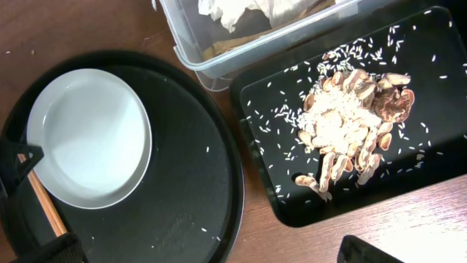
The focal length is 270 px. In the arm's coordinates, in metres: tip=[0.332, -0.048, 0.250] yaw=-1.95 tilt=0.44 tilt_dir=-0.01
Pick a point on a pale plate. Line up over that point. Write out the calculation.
Pale plate: at (89, 128)
Going straight down, the gripper lands at: (242, 173)
Gap right in the picture ≈ -0.213 m
Gap up in the picture ≈ 0.058 m
Picture right, in the arm's axes = (cos(yaw), sin(yaw)) = (cos(-1.95), sin(-1.95)) = (-0.370, -0.929)
Picture up, in the arm's axes = (-sin(yaw), cos(yaw)) = (0.929, -0.370)
Move = gap right × picture right + gap up × picture up = -0.213 × (-0.370, -0.929) + 0.058 × (0.929, -0.370) = (0.133, 0.176) m
Target = tip + move = (0.332, -0.048) + (0.133, 0.176) = (0.465, 0.128) m
Distance to move = √(0.133² + 0.176²) = 0.221 m
Lined up to begin with (within 0.02 m)? 0.221 ≥ 0.02, so no
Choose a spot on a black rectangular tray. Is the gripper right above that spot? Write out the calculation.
Black rectangular tray: at (435, 32)
Going straight down, the gripper lands at: (242, 173)
Gap right in the picture ≈ 0.216 m
Gap up in the picture ≈ 0.164 m
Picture right, in the arm's axes = (cos(yaw), sin(yaw)) = (cos(-1.95), sin(-1.95)) = (-0.370, -0.929)
Picture up, in the arm's axes = (-sin(yaw), cos(yaw)) = (0.929, -0.370)
Move = gap right × picture right + gap up × picture up = 0.216 × (-0.370, -0.929) + 0.164 × (0.929, -0.370) = (0.072, -0.261) m
Target = tip + move = (0.332, -0.048) + (0.072, -0.261) = (0.404, -0.309) m
Distance to move = √(0.072² + (-0.261)²) = 0.271 m
Lined up (within 0.02 m)? 0.271 ≥ 0.02, so no
